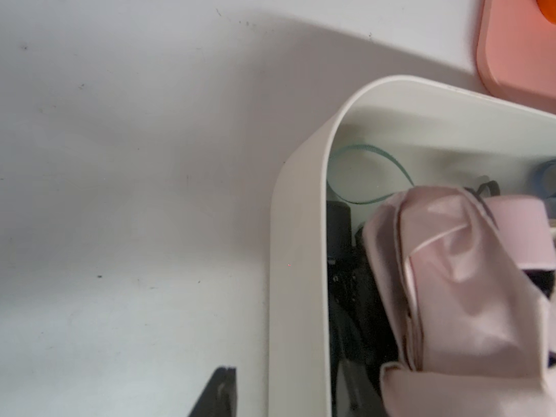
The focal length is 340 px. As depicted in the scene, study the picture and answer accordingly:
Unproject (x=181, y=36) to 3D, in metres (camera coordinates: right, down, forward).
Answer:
(-0.054, -0.090, 0.189)

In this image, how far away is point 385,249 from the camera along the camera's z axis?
0.140 m

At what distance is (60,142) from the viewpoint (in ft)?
0.532

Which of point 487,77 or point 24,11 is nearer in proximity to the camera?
point 24,11

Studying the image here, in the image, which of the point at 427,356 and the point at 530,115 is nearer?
the point at 427,356

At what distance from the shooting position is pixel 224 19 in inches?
7.86

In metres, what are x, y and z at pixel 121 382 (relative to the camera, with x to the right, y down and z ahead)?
(-0.070, 0.073, 0.163)

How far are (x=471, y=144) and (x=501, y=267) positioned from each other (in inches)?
4.31

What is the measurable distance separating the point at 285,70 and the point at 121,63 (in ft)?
0.304

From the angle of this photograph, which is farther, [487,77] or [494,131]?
[487,77]

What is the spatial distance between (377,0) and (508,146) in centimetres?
13.6

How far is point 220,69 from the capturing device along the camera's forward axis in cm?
19.5

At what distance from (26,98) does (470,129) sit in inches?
8.77

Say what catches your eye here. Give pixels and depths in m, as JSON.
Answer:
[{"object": "pink umbrella", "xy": [468, 336], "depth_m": 0.118}]

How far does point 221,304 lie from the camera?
0.182 meters

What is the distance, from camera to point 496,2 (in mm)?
292

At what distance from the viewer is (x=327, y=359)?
111 millimetres

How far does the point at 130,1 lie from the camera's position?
7.10 inches
